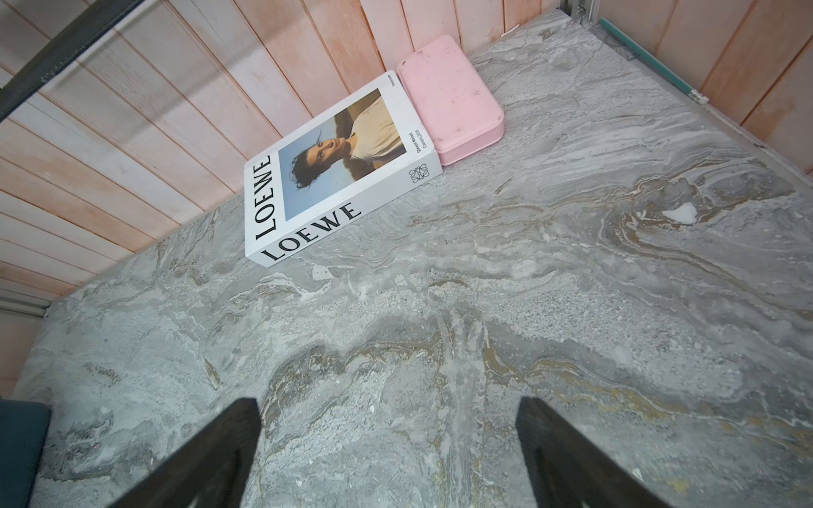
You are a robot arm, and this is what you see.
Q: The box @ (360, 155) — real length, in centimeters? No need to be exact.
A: 27 cm
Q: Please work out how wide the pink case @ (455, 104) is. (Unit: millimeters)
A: 88 mm
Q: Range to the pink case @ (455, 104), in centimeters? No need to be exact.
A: 35 cm
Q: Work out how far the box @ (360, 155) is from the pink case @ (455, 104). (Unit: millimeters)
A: 132 mm
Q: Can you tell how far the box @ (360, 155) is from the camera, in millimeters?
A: 365 mm
